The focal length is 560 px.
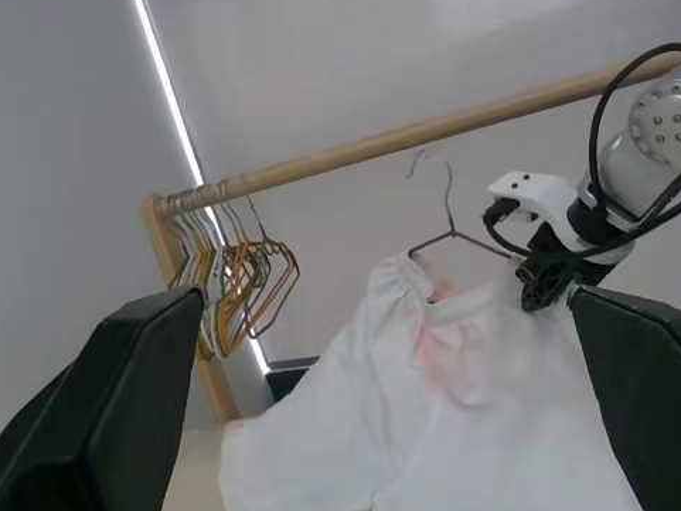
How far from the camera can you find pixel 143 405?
72 millimetres

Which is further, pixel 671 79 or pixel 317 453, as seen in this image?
pixel 317 453

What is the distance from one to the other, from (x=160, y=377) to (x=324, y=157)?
0.700 metres

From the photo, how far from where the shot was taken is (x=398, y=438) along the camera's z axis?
0.553 meters

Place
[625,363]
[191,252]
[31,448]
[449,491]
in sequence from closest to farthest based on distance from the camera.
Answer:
1. [31,448]
2. [625,363]
3. [449,491]
4. [191,252]

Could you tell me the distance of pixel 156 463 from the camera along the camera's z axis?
7.7 centimetres

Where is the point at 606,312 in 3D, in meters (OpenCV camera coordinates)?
(0.045, 0.010, 0.094)

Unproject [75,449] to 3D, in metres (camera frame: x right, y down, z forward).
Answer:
(-0.029, 0.021, 0.060)

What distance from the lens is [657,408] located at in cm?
7.7

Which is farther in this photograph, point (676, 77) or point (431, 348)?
point (431, 348)

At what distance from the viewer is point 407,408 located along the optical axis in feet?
1.817

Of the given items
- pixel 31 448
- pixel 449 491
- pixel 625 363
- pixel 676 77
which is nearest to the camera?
pixel 31 448

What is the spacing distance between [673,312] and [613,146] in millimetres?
352

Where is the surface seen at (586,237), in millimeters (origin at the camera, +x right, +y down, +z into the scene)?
(183, -14, 413)

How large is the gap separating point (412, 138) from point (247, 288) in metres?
0.296

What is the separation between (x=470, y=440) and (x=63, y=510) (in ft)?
1.665

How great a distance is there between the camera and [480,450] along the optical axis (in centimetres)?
51.2

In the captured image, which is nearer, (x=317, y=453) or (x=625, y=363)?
(x=625, y=363)

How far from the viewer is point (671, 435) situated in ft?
0.242

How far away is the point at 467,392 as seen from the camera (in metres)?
0.549

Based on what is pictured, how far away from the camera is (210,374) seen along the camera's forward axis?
75.3 centimetres

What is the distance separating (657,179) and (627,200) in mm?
24

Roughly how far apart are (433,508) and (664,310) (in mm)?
444
